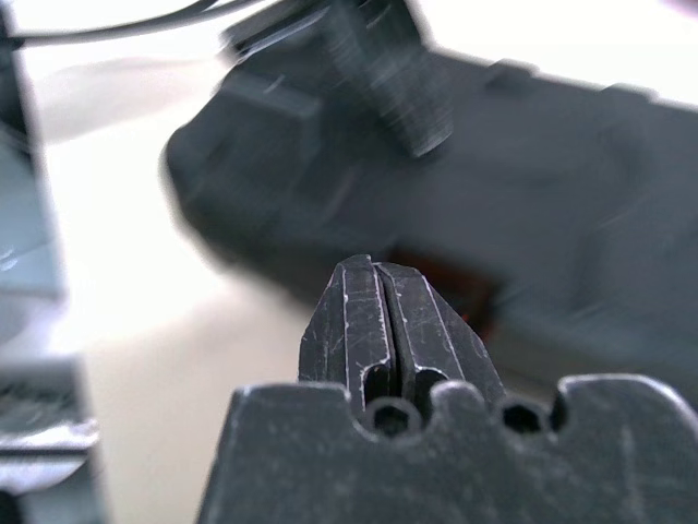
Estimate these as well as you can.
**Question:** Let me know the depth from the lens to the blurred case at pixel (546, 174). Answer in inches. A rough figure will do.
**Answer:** 6 in

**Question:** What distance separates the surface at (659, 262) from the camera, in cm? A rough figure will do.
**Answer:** 14 cm

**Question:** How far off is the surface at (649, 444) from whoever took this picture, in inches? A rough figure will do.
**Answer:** 2 in

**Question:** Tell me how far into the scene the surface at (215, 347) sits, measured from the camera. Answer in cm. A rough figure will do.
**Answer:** 20 cm

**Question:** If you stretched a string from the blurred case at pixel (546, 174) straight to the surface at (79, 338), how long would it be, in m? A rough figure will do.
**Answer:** 0.22 m

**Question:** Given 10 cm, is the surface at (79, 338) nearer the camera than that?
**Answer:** no

